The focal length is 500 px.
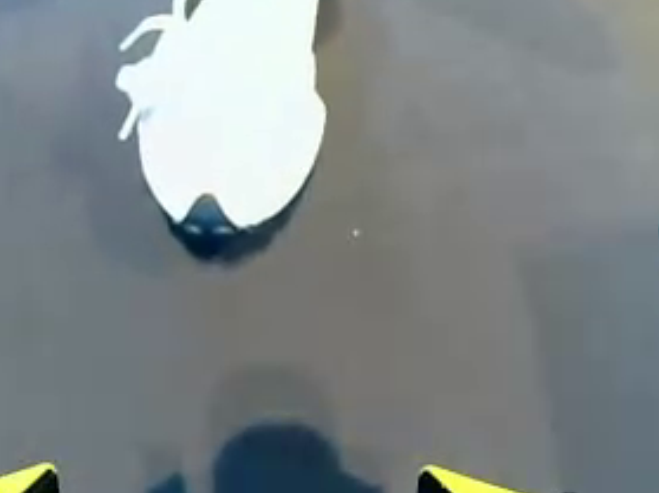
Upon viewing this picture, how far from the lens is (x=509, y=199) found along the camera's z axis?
31.4 cm

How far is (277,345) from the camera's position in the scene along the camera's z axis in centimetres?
26.9

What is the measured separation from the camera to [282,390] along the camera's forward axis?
26.2cm

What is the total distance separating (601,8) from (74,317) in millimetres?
525

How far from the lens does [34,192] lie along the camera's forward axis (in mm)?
282

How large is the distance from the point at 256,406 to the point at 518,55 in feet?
1.061

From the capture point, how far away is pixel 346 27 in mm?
346

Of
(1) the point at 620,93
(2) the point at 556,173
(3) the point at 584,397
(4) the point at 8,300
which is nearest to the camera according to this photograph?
(4) the point at 8,300

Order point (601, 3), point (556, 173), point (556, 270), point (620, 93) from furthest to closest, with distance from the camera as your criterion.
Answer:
point (601, 3), point (620, 93), point (556, 173), point (556, 270)

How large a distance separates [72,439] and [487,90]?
0.359 metres

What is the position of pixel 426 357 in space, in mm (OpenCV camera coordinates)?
(57, 62, 276)

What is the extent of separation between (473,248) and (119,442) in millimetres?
238

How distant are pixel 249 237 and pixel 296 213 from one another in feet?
0.103

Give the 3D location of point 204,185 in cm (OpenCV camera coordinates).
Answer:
(-6.4, -3.3, 25.1)

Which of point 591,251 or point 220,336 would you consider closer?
point 220,336

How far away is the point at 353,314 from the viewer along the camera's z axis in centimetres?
27.9

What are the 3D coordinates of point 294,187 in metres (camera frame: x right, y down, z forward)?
(-0.019, -0.032, 0.271)

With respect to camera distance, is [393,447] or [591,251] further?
[591,251]

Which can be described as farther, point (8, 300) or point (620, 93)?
point (620, 93)

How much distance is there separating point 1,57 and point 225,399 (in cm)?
32.0

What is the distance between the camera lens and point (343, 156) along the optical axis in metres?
0.310

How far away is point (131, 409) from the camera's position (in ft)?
0.814

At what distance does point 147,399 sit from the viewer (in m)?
0.251
